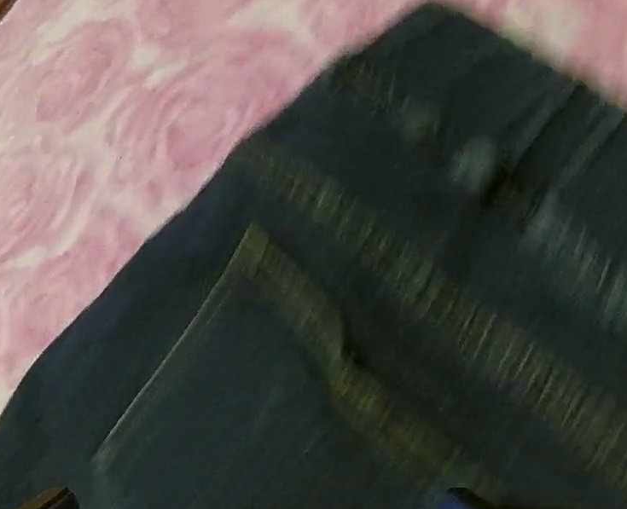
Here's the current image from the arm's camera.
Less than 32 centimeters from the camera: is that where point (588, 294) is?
Yep
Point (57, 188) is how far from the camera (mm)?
381 millimeters
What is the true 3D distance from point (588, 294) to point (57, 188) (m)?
0.322 meters
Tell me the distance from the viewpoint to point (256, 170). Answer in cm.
23.3 centimeters
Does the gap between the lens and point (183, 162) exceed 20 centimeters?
Yep
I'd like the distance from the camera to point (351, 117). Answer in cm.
22.4 centimeters
